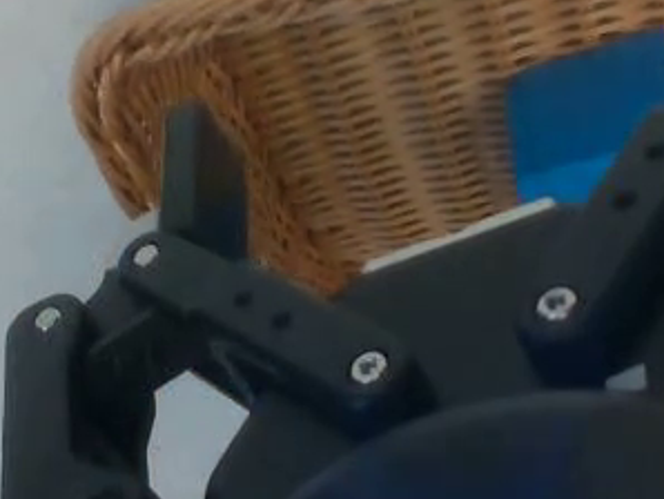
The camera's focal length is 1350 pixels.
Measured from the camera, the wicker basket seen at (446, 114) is 439 mm away.
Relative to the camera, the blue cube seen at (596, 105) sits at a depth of 398 mm.
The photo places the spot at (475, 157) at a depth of 451 mm.
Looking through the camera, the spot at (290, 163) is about 455 mm away.
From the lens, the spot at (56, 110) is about 464 mm away.
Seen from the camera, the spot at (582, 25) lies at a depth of 414 mm.
